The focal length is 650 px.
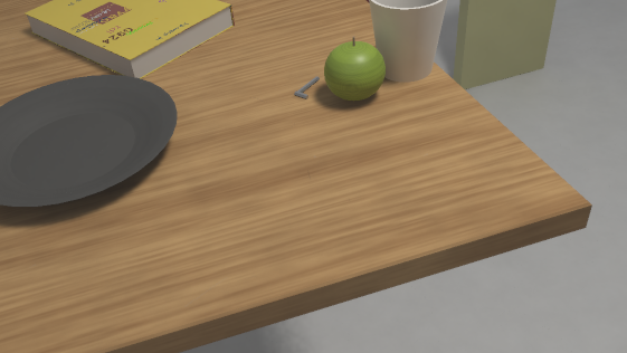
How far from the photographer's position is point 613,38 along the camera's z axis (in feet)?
7.696

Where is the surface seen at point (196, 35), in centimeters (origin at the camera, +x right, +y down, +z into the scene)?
(-15.0, -18.1, 82.8)

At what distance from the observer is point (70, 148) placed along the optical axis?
2.201 feet

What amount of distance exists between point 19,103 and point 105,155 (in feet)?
0.490

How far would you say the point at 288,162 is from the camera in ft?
2.082

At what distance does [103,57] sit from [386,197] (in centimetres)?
42.6

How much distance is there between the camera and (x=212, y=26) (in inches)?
33.27

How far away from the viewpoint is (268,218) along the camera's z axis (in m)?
0.574

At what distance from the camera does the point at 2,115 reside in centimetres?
70.1

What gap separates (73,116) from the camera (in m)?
0.718

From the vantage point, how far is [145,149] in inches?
25.45

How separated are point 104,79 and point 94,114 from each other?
4.9 cm

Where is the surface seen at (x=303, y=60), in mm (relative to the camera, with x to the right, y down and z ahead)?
(-13, -138, 786)

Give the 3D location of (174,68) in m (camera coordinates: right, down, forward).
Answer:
(-0.171, -0.133, 0.795)

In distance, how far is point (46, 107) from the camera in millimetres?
722
